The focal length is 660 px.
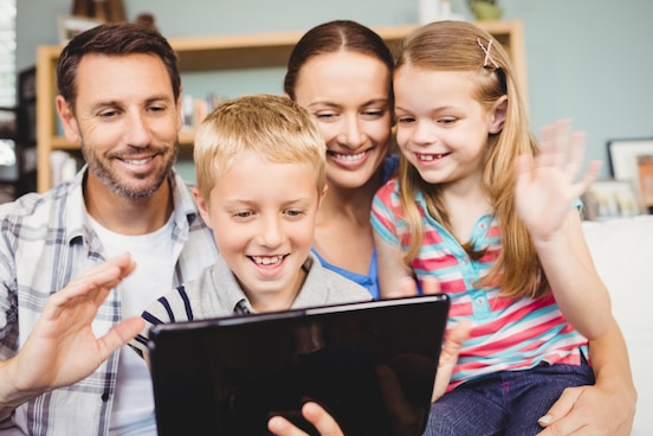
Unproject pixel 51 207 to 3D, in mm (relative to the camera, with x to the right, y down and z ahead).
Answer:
(-631, -23, 1503)

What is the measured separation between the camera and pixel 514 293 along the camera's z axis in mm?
1373

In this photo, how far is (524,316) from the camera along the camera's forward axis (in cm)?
140

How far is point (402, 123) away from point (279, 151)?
39 centimetres

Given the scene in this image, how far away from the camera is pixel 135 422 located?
1.42 metres

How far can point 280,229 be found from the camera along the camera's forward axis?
1143mm

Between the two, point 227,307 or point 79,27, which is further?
point 79,27

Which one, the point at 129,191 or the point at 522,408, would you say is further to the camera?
the point at 129,191

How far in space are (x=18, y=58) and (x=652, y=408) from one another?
3.75m

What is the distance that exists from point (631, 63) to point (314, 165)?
2988mm

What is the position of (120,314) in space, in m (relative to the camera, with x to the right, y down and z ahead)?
(-0.45, 0.21, 1.44)

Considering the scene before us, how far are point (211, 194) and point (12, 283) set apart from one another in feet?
1.74

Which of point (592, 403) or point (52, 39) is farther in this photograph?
point (52, 39)

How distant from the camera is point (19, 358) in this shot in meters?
1.05

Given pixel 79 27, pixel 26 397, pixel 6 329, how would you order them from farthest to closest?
pixel 79 27
pixel 6 329
pixel 26 397

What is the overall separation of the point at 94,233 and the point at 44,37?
9.21 ft

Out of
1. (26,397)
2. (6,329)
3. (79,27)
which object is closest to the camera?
(26,397)

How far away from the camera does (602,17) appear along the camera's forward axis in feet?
11.8

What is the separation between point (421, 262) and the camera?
1.48 metres

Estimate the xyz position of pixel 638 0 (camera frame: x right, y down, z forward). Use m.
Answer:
(1.67, -1.17, 3.58)

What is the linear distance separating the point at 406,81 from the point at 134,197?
2.23 ft

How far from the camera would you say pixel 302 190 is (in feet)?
3.83

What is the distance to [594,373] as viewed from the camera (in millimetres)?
1343
